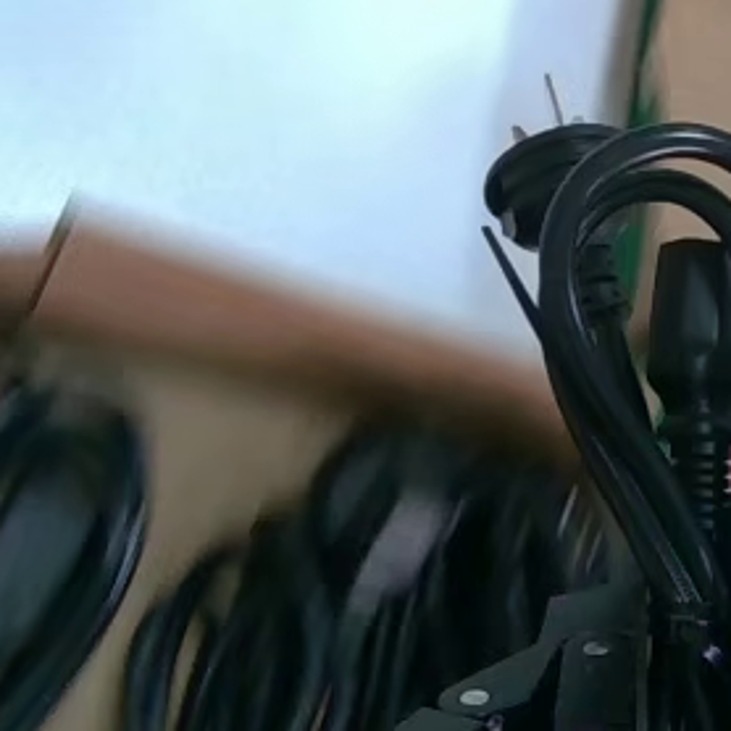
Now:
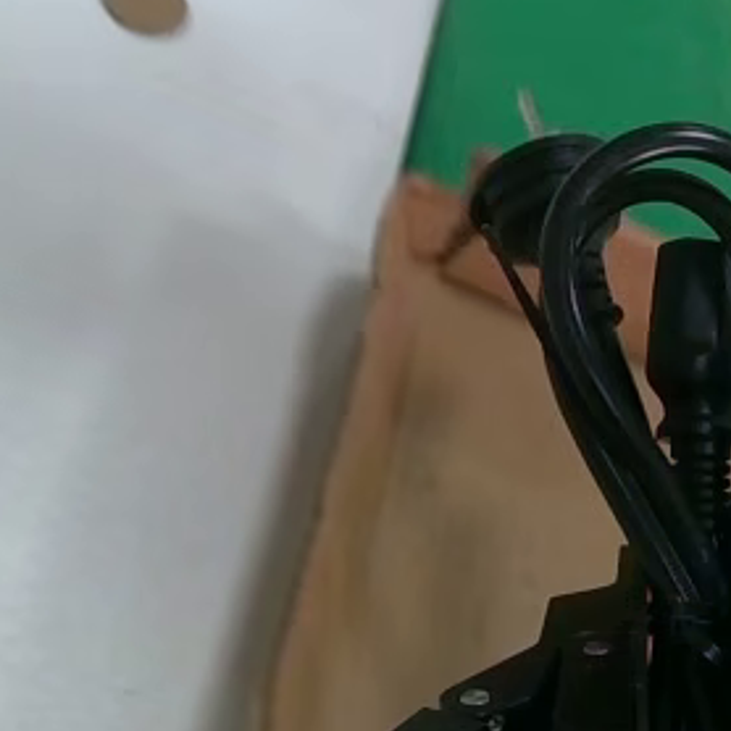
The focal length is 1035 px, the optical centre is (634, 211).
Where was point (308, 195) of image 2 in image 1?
out of view
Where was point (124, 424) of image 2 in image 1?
out of view
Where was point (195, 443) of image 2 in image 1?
out of view
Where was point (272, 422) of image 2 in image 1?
out of view
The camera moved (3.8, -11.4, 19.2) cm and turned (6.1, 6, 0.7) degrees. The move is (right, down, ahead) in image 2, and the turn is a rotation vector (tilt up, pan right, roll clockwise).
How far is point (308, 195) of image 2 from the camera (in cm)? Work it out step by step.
Match in image 1: out of view, so can't triangulate
Depth by eye: about 31.6 cm
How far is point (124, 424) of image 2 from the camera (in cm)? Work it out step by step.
Match in image 1: out of view, so can't triangulate
Depth by eye: about 25.3 cm
